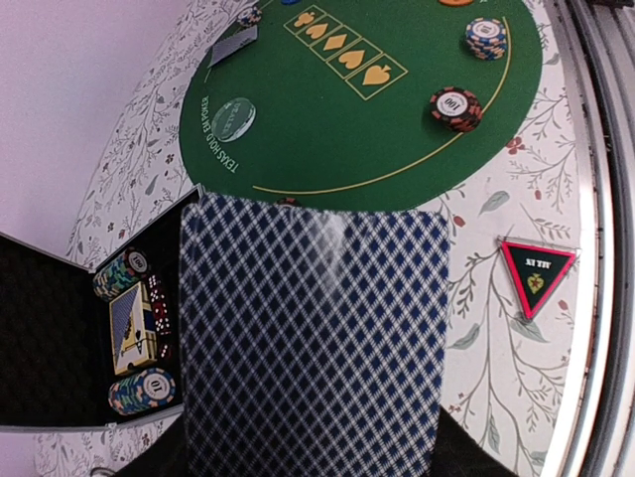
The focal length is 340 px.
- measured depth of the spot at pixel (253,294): 2.6 in.
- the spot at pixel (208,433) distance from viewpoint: 2.4 in.
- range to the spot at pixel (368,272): 2.6 in.
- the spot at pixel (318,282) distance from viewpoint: 2.6 in.
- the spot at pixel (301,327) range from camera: 2.6 in.
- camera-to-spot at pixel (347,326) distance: 2.6 in.
